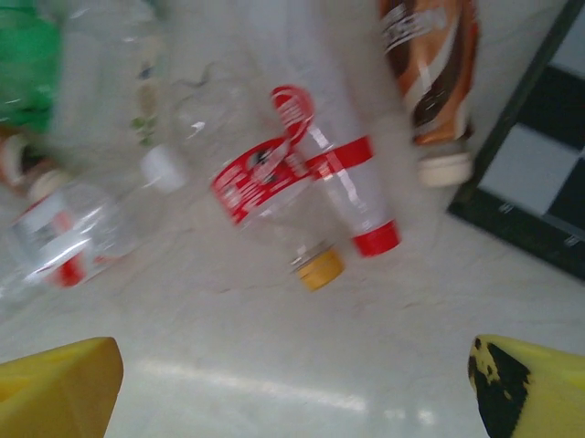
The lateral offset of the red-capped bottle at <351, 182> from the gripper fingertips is 4 centimeters to the right.
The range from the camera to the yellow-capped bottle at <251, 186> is 21 centimeters.
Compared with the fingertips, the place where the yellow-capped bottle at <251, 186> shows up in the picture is higher.
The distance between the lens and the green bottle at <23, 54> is 25 centimeters.
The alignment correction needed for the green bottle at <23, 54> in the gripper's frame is 19 centimeters to the left and 7 centimeters up.
